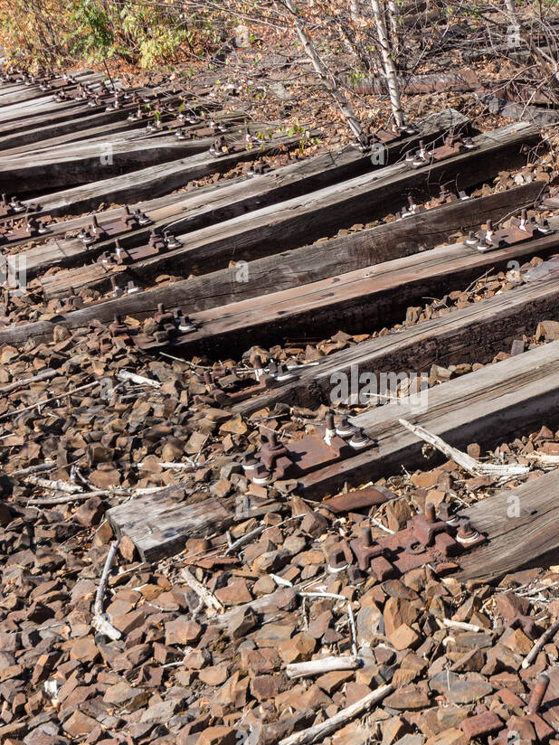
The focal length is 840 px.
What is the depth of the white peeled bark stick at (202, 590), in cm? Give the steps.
Opposite edges: (181, 568), (220, 614)
True size ≈ 20.6 cm
Size in the image = sqrt((220 - 181)^2 + (614 - 568)^2) = 60 px
Depth = focal length * true size / size in the image = 840 * 20.6 / 60 = 288.4 cm
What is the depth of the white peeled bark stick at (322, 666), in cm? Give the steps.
Opposite edges: (284, 672), (360, 660)
True size ≈ 23.2 cm
Size in the image = sqrt((360 - 284)^2 + (672 - 660)^2) = 77 px
Depth = focal length * true size / size in the image = 840 * 23.2 / 77 = 253.1 cm
